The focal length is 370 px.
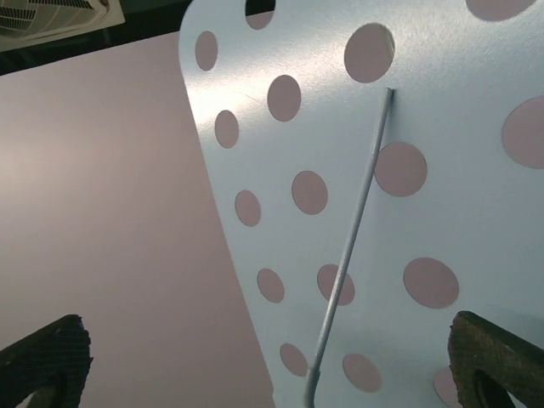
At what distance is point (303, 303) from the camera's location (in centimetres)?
18.0

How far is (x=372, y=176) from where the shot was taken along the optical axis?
0.456ft

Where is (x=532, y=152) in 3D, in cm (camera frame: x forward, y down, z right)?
(10.4, -1.4, 7.3)

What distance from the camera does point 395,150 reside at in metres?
0.130

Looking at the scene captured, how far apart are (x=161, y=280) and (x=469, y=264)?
0.562 metres

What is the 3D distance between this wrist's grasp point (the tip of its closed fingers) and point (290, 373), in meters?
0.121

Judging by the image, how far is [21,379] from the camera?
0.069 meters

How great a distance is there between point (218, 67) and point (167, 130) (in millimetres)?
478

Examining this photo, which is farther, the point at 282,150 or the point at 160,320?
the point at 160,320

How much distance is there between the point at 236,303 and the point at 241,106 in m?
0.510

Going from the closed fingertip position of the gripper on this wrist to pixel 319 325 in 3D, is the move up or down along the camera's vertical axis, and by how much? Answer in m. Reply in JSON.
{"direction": "down", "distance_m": 0.024}

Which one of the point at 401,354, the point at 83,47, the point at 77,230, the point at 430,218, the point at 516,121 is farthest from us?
the point at 83,47

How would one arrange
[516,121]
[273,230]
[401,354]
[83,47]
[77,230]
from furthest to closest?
[83,47]
[77,230]
[273,230]
[401,354]
[516,121]

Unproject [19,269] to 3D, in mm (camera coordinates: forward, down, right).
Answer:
(574, 105, -407)

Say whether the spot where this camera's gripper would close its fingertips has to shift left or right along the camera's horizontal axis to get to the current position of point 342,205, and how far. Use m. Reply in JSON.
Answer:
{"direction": "right", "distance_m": 0.029}

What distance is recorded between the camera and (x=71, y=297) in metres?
0.584

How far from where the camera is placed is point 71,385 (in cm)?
8.6

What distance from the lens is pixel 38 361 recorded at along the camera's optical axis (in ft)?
0.245

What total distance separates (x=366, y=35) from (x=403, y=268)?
86 mm

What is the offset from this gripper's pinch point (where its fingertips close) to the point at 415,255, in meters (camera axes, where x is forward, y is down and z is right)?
(0.039, -0.016, 0.052)

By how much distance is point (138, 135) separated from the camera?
0.623m

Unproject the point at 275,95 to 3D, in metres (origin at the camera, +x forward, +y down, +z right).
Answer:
(0.162, -0.048, 0.002)

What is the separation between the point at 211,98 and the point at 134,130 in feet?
1.580

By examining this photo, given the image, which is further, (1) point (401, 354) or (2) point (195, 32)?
(2) point (195, 32)

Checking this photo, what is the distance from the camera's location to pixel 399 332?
14.6 centimetres

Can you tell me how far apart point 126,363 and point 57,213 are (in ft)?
0.891
